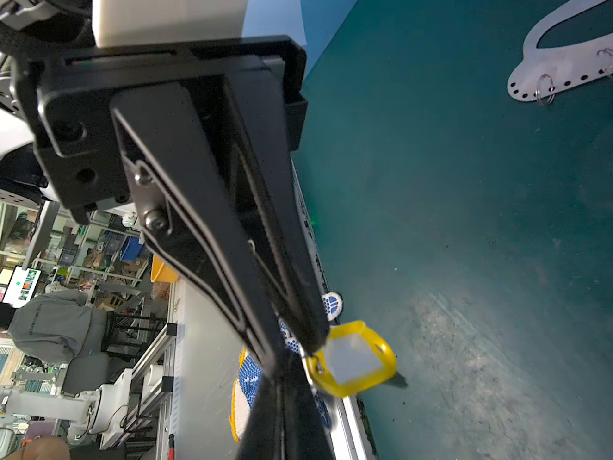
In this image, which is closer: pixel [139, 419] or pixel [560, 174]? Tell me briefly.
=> Pixel [560, 174], I think.
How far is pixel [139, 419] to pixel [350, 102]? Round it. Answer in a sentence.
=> I'd say 35 in.
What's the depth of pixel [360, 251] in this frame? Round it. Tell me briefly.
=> About 15 in.
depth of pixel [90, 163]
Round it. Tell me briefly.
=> 4 in, roughly.
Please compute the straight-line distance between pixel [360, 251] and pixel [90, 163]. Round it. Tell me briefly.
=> 13 in
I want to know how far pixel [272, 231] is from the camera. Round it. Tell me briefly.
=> Close to 3 in.
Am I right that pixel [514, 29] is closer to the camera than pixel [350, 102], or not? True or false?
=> True.
